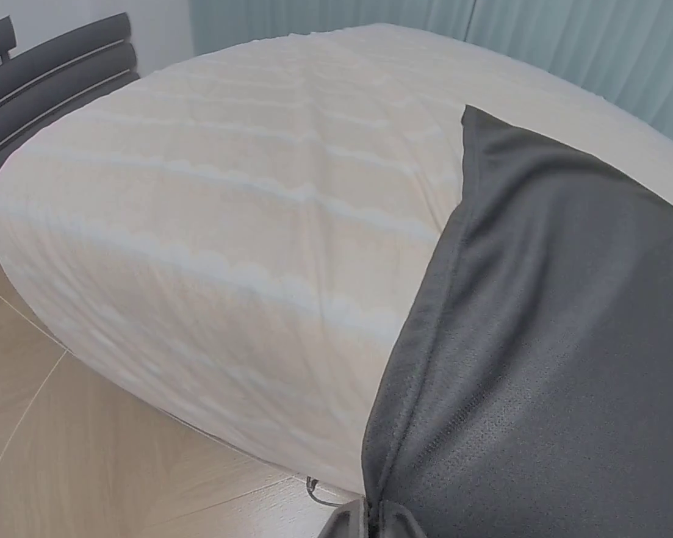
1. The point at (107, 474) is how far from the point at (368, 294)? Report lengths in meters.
0.605 meters.
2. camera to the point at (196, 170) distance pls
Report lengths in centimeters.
24.8 centimeters.
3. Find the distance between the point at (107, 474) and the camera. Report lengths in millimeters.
424 millimeters.
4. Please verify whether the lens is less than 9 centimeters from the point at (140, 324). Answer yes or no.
No.
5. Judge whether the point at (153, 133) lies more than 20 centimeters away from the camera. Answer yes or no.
Yes.
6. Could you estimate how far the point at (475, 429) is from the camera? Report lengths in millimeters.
111 millimeters.
